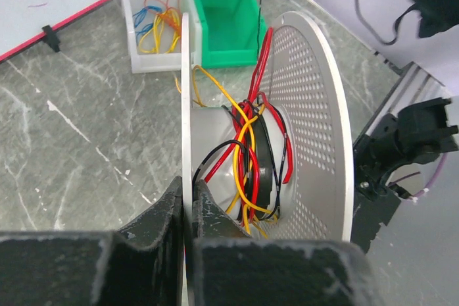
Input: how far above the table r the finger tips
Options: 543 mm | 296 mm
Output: 296 mm
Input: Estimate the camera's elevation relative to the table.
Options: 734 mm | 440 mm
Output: 440 mm
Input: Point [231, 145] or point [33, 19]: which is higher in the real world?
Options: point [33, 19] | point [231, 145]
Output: point [231, 145]
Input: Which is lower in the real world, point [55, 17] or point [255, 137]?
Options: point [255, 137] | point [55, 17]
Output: point [55, 17]
